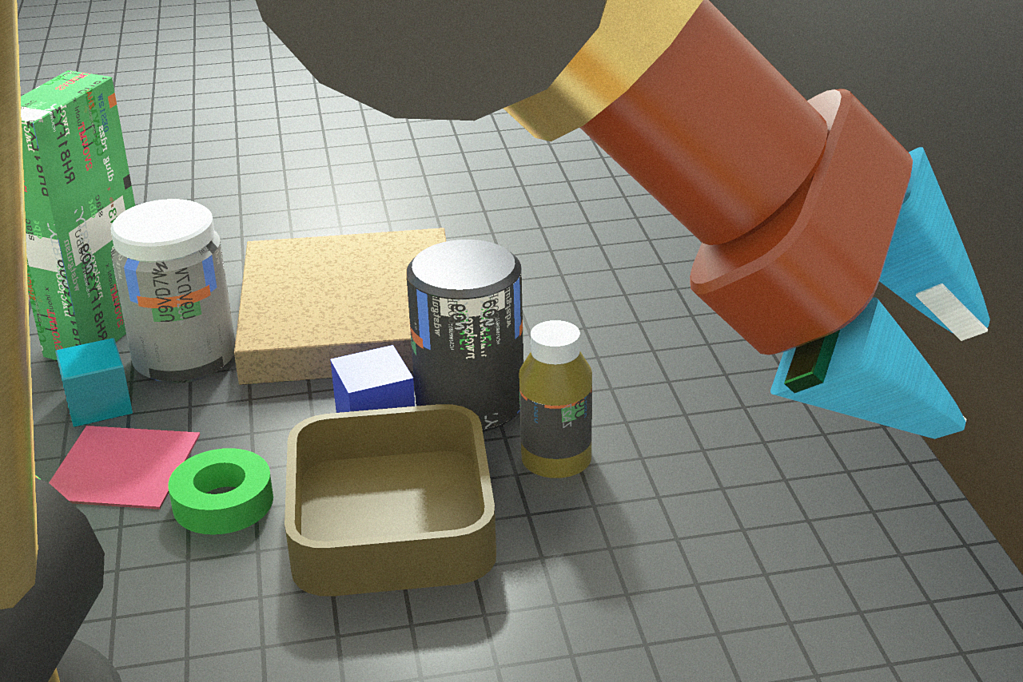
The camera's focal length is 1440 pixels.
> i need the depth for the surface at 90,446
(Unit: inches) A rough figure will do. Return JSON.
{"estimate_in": 37}
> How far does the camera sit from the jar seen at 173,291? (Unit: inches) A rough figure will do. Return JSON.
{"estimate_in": 38}
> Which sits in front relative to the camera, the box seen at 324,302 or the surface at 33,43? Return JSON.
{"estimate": "box seen at 324,302"}
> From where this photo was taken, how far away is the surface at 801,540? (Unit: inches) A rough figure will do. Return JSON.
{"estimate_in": 34}
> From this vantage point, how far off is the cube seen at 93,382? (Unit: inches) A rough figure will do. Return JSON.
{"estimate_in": 38}
